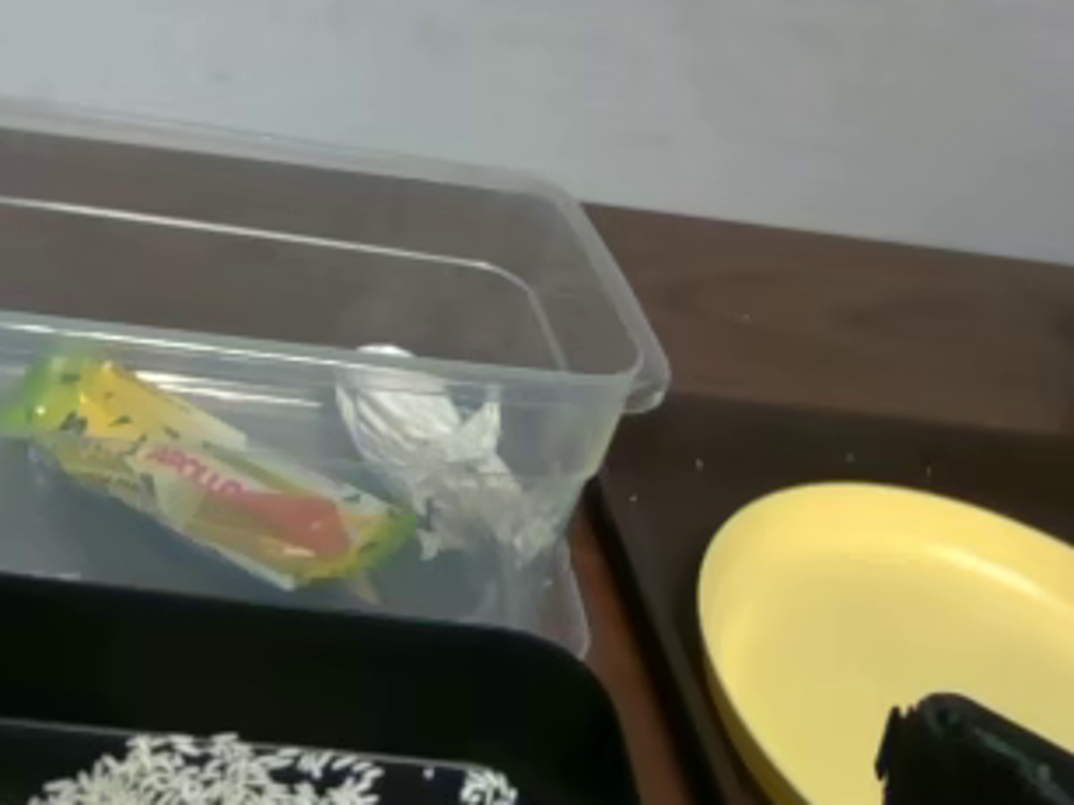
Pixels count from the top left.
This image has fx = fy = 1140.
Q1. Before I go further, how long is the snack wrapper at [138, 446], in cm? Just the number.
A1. 10.2

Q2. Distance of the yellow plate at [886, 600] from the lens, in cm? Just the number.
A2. 37.9

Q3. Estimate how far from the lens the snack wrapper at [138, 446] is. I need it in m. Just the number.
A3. 0.270

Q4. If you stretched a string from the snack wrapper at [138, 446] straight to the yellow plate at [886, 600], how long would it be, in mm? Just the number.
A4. 259

